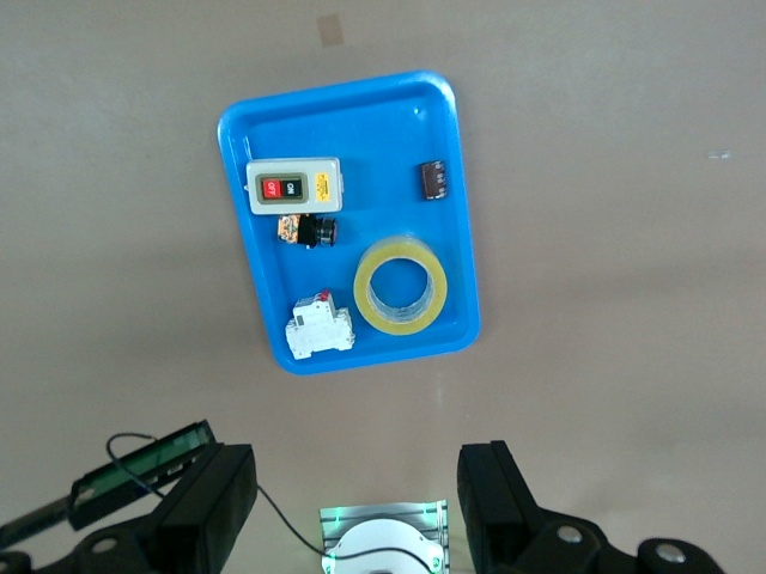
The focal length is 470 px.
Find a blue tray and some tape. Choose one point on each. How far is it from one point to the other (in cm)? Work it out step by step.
Blue tray: pixel (389, 124), depth ≈ 53.5 cm
Tape: pixel (408, 319), depth ≈ 56.8 cm
Offset in the image plane ≈ 22.9 cm
Depth offset = 56.8 − 53.5 = 3.3 cm
Distance = √(offset in the image plane² + depth offset²) = √(22.9² + 3.3²) = 23.1 cm
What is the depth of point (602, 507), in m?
0.716
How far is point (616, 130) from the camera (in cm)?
54.3
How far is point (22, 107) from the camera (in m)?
0.521
